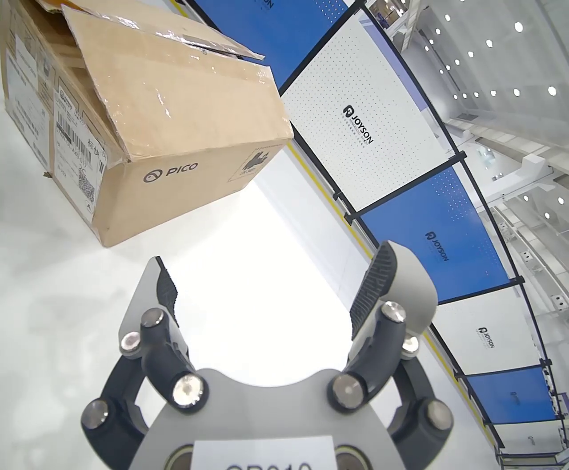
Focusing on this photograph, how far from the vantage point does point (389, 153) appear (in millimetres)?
1998

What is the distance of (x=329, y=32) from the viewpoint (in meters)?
1.68

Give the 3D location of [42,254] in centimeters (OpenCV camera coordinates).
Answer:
(-25.2, 1.6, 21.9)

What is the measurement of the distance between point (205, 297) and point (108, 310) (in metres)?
0.12

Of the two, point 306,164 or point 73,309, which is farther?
point 306,164

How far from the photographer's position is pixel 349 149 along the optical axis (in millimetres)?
2141

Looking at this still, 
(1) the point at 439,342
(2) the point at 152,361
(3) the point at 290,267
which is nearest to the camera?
(2) the point at 152,361

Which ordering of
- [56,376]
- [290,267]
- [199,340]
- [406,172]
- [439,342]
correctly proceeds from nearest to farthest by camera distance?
[56,376], [199,340], [290,267], [406,172], [439,342]

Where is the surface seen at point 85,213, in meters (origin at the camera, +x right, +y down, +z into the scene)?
(-0.223, -0.030, 0.243)

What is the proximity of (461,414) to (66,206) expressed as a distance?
11.835 ft

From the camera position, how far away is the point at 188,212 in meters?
0.35

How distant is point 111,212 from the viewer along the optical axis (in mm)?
210

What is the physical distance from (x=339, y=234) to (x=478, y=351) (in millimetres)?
2460

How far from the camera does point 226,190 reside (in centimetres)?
38.7

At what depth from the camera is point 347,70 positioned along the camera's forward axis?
1.79 meters

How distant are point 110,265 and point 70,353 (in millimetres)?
96

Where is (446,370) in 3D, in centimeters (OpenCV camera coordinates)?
(197.5, 152.0, 240.0)

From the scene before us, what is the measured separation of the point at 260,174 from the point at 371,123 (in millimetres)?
1240

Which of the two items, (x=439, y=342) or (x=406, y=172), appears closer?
(x=406, y=172)

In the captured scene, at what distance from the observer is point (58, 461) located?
0.16 m

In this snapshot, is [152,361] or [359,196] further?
[359,196]

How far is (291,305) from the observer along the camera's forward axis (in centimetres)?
41.6

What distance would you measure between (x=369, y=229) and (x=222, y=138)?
8.239 feet
